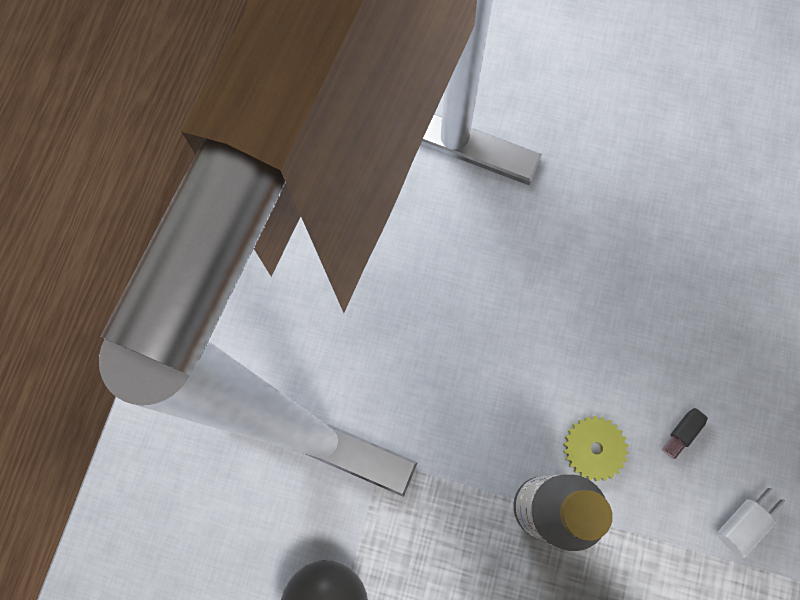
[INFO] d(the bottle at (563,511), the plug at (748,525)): 8.6 inches
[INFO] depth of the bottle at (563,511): 18.1 inches
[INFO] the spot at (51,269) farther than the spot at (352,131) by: 51.6 inches
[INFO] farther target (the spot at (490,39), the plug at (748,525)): the spot at (490,39)
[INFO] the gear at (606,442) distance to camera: 24.2 inches
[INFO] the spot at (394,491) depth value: 23.7 inches
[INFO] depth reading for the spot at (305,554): 23.7 inches
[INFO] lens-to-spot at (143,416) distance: 24.9 inches
